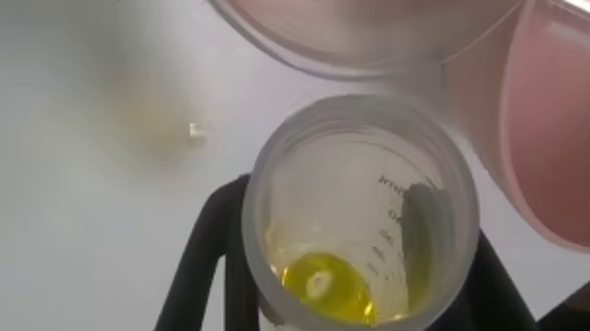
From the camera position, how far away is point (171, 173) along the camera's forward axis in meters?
0.230

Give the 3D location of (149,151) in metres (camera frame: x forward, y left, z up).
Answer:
(0.223, 0.051, 0.004)

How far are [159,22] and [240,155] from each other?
0.185ft

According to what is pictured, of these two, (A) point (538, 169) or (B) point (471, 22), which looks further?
(A) point (538, 169)

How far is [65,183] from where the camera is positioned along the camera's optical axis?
216 millimetres

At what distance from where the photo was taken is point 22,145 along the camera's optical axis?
0.205m

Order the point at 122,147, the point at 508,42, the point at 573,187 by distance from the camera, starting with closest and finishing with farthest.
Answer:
the point at 508,42 → the point at 122,147 → the point at 573,187

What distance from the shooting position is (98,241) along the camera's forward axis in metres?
0.230

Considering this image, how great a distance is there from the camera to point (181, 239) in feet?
0.795

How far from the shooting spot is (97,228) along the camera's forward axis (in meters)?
0.227

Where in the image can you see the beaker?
(334, 44)

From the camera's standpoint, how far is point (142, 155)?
222mm

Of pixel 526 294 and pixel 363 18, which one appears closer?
pixel 363 18

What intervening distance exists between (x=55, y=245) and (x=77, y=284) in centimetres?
2.0

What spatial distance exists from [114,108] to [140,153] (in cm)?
1.9

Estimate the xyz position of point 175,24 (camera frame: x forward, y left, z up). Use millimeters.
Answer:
(208, 38, 45)

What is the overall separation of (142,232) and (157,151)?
0.033m

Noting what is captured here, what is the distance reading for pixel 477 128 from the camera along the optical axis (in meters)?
0.208
